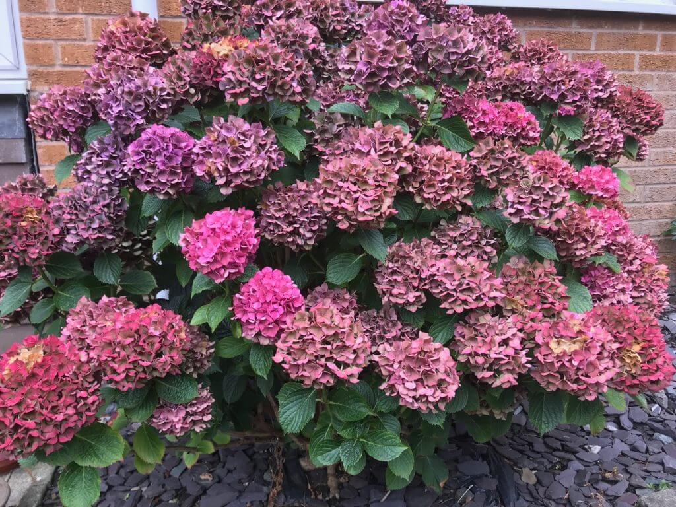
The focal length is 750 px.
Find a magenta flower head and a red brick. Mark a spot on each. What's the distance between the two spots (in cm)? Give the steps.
Magenta flower head: pixel (324, 345), depth ≈ 141.7 cm
Red brick: pixel (53, 27), depth ≈ 237.2 cm
Gap in the image plane ≈ 125.6 cm
Depth gap = 237.2 − 141.7 = 95.5 cm
Distance = √(gap in the image plane² + depth gap²) = √(125.6² + 95.5²) = 157.8 cm
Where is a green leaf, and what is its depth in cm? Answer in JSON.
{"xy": [97, 446], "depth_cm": 145.4}
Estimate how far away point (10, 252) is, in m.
1.58
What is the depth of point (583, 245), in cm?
164.4
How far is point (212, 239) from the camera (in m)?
1.44
